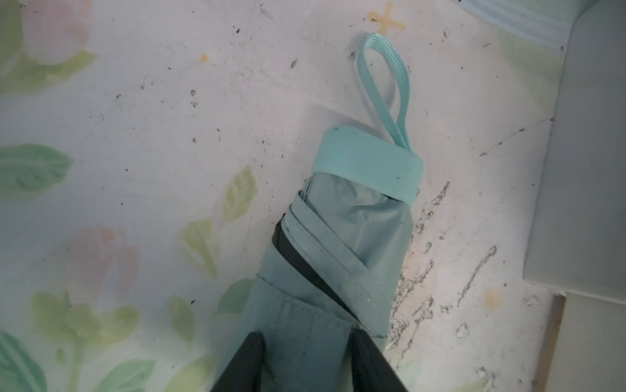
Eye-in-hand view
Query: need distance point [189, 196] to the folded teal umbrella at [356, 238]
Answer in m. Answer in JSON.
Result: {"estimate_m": 0.094}
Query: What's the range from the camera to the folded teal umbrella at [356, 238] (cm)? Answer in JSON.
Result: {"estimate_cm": 9.9}
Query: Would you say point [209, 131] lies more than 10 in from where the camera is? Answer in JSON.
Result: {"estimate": false}
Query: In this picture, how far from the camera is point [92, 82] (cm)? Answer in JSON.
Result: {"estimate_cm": 12.4}
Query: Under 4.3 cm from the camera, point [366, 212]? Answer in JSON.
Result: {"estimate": false}
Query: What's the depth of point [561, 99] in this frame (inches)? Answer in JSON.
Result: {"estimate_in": 5.5}
